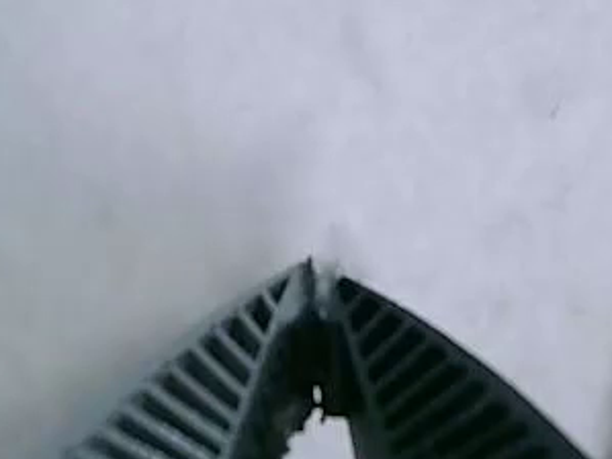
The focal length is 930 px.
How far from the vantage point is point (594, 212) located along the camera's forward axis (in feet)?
0.437

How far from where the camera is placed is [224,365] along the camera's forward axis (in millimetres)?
114

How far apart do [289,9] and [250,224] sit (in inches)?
1.25

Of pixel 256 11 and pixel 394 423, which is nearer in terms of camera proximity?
pixel 394 423

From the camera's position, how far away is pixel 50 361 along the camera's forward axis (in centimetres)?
13.1

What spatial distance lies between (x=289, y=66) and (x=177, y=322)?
39 millimetres

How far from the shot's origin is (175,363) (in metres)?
0.111

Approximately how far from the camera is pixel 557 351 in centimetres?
13.2

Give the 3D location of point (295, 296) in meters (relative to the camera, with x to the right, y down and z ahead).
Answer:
(-0.001, 0.009, 0.124)

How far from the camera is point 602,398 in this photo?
0.434 feet

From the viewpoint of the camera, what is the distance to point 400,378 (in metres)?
0.109

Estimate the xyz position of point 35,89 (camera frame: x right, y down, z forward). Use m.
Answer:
(-0.038, -0.020, 0.132)

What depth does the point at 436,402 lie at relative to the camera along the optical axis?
0.103 meters

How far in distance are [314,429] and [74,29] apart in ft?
0.215

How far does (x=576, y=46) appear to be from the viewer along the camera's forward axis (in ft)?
0.440

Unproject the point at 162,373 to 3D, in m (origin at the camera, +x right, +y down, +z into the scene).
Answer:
(-0.016, 0.016, 0.109)

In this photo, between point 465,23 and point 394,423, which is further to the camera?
point 465,23

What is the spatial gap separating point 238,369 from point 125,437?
1.6 cm

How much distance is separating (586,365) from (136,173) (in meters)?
0.069

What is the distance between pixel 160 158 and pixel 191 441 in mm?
45

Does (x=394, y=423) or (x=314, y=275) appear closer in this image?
(x=394, y=423)
